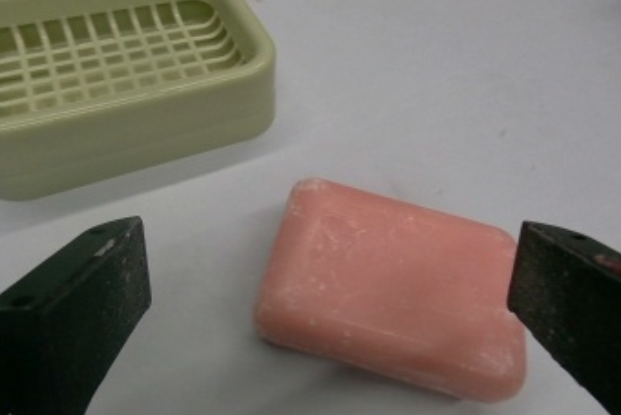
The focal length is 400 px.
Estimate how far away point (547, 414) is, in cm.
12.5
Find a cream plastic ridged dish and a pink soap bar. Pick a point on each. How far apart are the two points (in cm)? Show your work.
Cream plastic ridged dish: at (88, 86), depth ≈ 15.8 cm
Pink soap bar: at (384, 289), depth ≈ 11.2 cm
Offset in the image plane ≈ 13.0 cm
Depth offset = 15.8 − 11.2 = 4.6 cm
Total distance = √(offset in the image plane² + depth offset²) = √(13.0² + 4.6²) = 13.8 cm
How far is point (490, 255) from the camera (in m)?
0.123
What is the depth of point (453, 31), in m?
0.235
